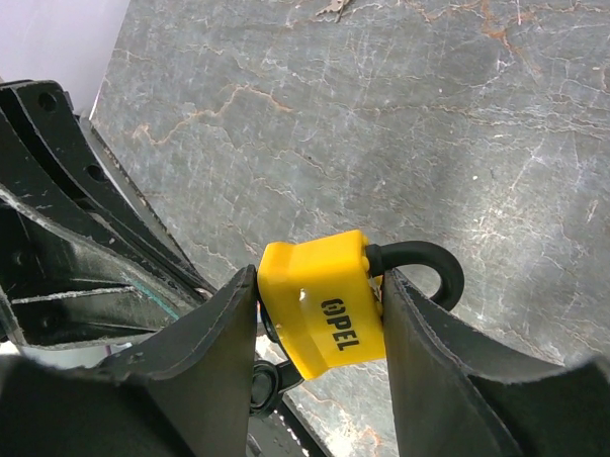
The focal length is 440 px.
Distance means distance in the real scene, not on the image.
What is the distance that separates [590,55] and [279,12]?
0.832ft

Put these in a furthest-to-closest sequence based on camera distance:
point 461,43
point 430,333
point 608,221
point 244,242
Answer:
point 244,242, point 461,43, point 608,221, point 430,333

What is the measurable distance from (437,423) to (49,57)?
693mm

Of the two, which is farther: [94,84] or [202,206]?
[94,84]

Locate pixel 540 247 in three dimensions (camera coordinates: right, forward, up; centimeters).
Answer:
(13.0, 23.3, -1.0)

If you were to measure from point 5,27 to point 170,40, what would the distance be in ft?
0.761

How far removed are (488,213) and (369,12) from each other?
0.572ft

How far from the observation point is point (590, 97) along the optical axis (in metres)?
0.221

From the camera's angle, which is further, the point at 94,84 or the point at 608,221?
the point at 94,84

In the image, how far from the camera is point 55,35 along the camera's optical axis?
23.20 inches

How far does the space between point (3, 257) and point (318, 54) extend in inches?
10.42

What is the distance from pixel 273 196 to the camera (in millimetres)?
372

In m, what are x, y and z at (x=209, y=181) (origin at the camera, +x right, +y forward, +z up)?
(-0.092, 0.431, 0.046)

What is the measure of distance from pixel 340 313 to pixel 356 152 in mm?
199

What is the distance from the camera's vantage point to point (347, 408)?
31.0 cm

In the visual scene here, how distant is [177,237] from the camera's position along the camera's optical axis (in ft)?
1.515

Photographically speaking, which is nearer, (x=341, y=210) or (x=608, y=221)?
(x=608, y=221)

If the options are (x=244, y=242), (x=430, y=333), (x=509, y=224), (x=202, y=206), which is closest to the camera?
(x=430, y=333)

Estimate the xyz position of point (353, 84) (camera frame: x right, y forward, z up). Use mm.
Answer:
(37, 323, 107)

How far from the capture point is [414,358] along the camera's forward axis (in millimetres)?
93

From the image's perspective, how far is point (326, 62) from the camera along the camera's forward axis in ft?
1.123

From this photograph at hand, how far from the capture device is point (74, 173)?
0.576 feet

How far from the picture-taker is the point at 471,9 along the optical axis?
0.874ft
